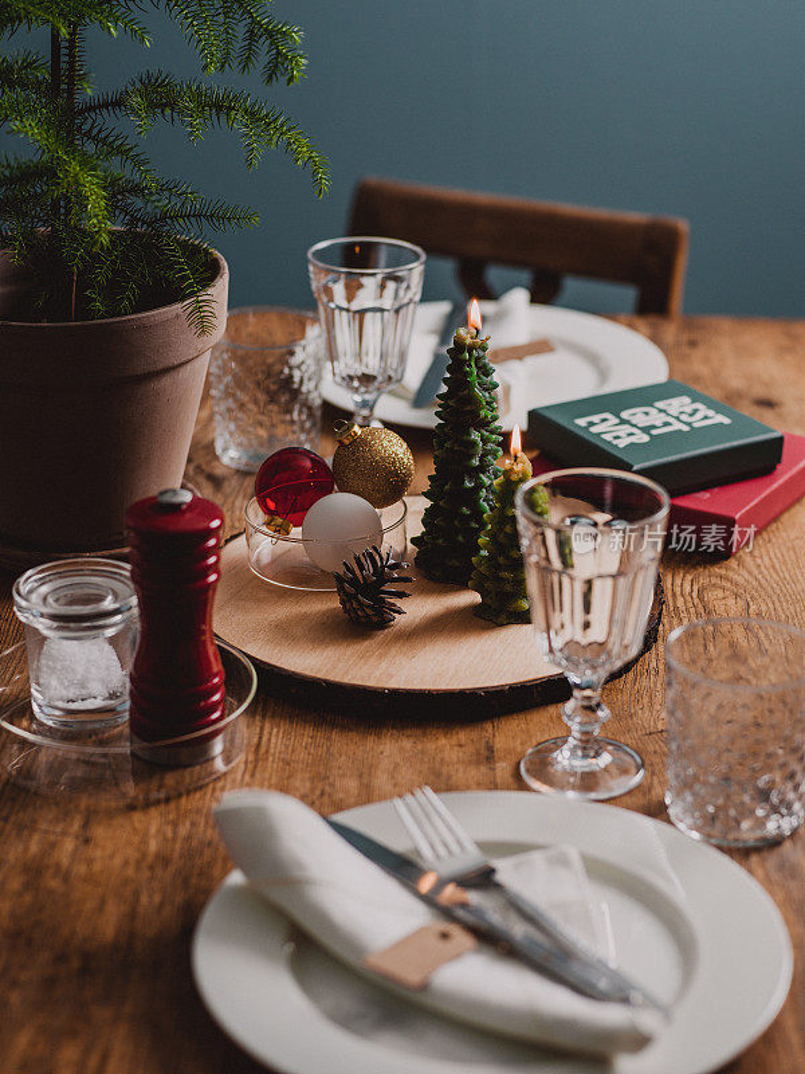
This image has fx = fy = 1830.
| camera-to-stemmed wine glass seen at (588,611) distance | 0.87 m |
| far object the green christmas tree candle seen at (460,461) vs the white cloth napkin seen at (392,916) | The green christmas tree candle |
| nearer item, the white dinner plate seen at (550,372) vs the silver knife seen at (497,929) | The silver knife |
| longest side of the stemmed wine glass seen at (588,611) | 0.16 m |
| length estimate for the white dinner plate seen at (550,372) | 0.26 m |
| the red pepper grinder end-to-end length | 0.13 m |
